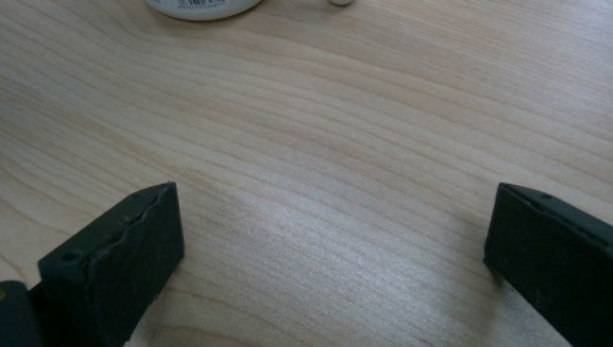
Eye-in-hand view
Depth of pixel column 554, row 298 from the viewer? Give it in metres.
0.065 m
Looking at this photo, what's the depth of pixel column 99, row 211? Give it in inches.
4.0 in
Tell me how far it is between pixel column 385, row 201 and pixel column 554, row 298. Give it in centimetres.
4.9 cm
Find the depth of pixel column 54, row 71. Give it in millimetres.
130 mm
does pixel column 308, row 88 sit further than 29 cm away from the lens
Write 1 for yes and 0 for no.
0
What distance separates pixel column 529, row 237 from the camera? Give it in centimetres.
6.9 cm
